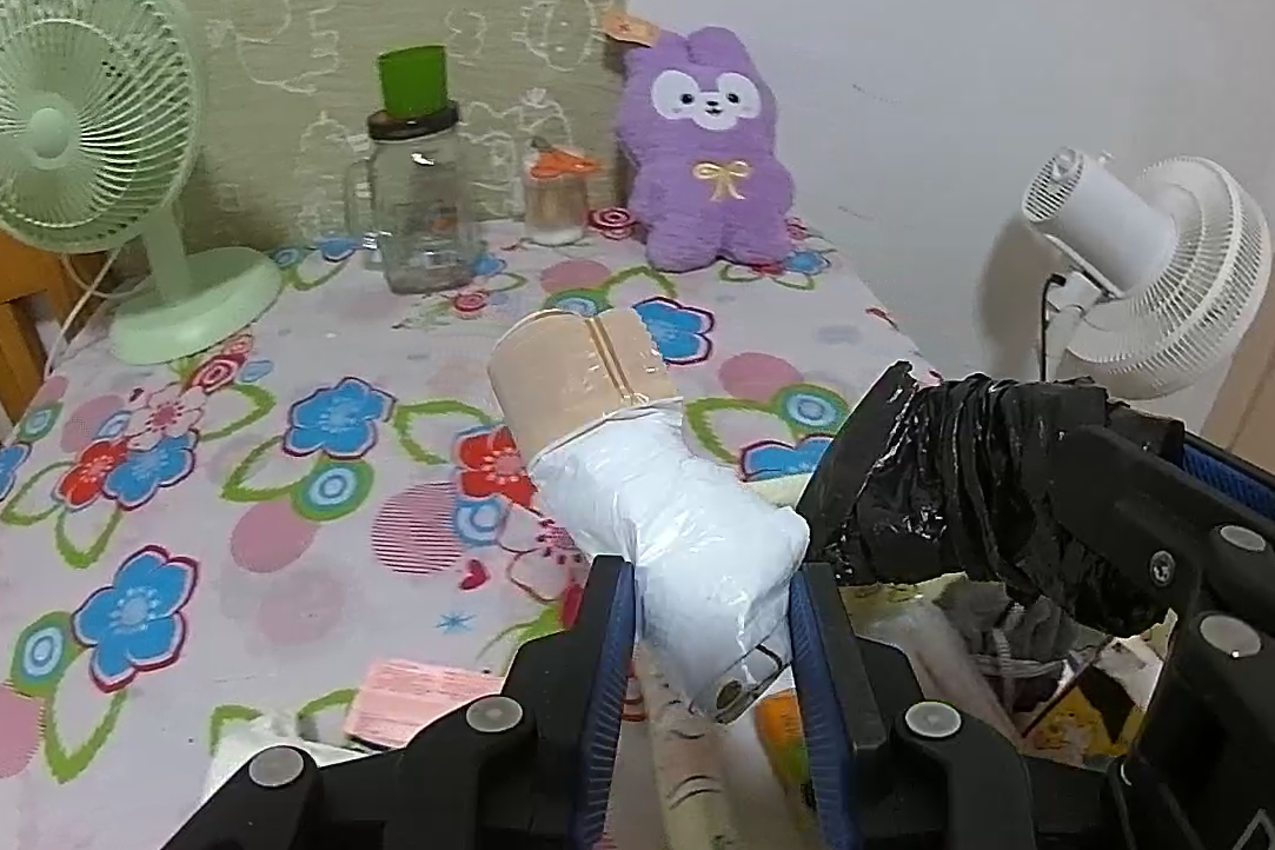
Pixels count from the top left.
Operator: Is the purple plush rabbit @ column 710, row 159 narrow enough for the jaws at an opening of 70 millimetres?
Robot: no
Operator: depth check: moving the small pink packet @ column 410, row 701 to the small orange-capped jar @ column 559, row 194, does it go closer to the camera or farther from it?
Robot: farther
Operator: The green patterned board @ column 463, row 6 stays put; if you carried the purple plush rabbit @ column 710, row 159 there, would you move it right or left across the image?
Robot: left
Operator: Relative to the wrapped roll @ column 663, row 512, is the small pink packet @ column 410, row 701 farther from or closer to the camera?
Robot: farther
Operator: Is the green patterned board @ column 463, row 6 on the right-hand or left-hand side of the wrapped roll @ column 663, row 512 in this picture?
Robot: left
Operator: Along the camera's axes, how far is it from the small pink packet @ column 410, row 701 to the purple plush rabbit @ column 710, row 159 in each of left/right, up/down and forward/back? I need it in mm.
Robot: right: 123, then up: 308, then forward: 295
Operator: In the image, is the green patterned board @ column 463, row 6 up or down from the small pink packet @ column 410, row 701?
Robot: up
